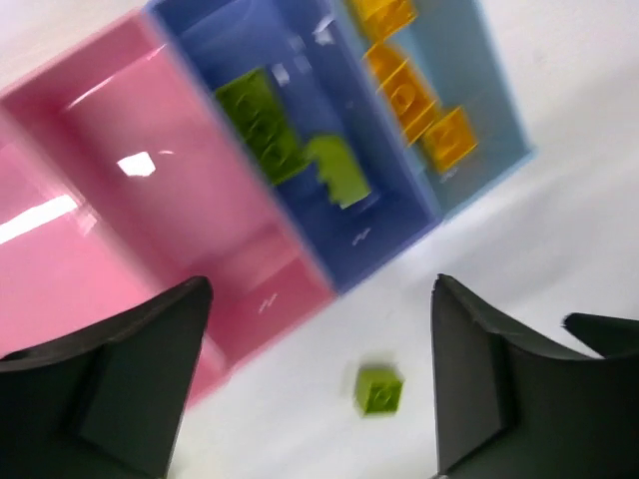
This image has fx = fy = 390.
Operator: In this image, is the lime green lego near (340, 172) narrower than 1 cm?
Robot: No.
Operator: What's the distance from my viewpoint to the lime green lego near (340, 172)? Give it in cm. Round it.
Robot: 26 cm.
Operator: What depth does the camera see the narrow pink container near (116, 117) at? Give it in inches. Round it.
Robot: 9 in.
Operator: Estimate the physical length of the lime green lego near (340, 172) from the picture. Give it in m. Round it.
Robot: 0.05 m.
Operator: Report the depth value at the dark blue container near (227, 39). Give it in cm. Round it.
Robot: 23 cm.
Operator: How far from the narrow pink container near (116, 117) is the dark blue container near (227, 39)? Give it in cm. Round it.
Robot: 8 cm.
